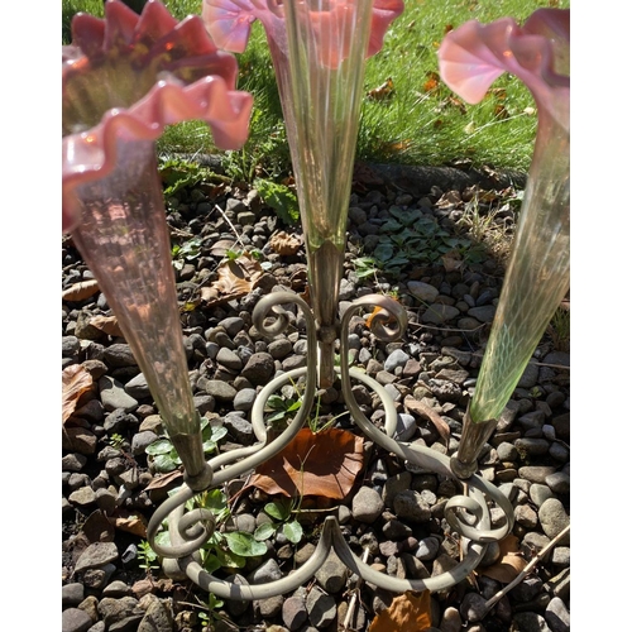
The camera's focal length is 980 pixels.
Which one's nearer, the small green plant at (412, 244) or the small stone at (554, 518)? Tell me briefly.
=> Going with the small stone.
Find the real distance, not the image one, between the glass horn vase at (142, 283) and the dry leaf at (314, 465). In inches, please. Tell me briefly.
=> They're about 10.5 in apart.
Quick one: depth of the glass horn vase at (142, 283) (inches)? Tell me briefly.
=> 19.0 in.
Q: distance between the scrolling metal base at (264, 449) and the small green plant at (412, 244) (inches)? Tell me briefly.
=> That's roughly 12.5 in.
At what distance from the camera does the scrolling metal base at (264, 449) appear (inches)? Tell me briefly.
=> Looks like 25.7 in.
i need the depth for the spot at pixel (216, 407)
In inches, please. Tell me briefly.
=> Somewhere near 29.8 in.
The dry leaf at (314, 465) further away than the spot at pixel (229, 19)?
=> yep
